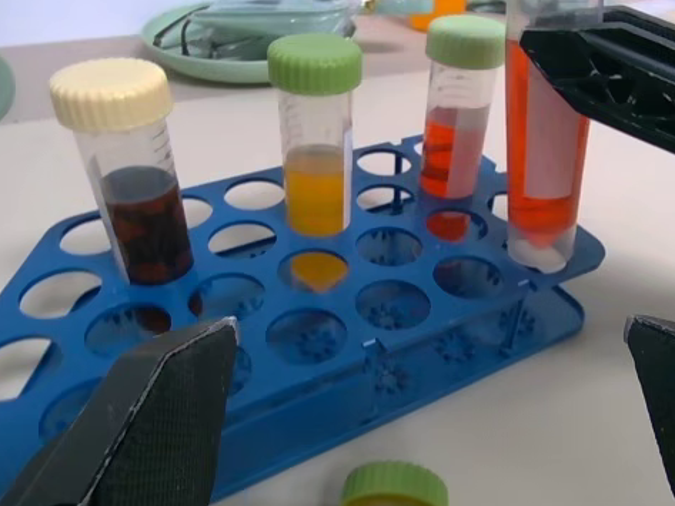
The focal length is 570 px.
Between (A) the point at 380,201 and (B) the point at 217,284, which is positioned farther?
(A) the point at 380,201

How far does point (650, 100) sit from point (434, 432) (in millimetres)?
135

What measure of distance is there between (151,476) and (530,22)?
164 millimetres

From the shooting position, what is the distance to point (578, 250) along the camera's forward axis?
0.748 feet

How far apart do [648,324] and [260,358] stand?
12.0 cm

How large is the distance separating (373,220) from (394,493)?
123mm

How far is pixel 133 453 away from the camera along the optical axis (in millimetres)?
64

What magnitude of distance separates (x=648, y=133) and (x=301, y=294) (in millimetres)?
124

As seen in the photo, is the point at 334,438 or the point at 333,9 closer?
the point at 334,438

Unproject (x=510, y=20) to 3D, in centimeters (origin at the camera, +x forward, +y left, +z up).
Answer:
(18.0, -5.5, 7.4)

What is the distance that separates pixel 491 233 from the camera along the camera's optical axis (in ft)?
0.788

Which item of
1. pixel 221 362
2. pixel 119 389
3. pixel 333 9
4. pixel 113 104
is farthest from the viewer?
pixel 333 9

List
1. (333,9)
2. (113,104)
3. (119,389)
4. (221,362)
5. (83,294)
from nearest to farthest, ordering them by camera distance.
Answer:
1. (119,389)
2. (221,362)
3. (113,104)
4. (83,294)
5. (333,9)

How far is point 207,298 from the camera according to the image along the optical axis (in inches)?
8.37

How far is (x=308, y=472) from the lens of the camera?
19.7 cm

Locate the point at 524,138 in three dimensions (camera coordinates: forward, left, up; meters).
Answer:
(0.194, -0.065, 0.040)

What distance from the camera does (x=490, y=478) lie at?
0.633 feet

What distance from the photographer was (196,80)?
1.611 ft

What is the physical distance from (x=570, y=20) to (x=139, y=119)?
132 millimetres

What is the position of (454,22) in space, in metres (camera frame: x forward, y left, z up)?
(0.231, -0.048, 0.094)

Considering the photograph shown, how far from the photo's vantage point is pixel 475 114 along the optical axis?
0.241 metres

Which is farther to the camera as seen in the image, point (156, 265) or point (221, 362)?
point (156, 265)

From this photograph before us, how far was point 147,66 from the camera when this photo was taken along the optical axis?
0.187 metres
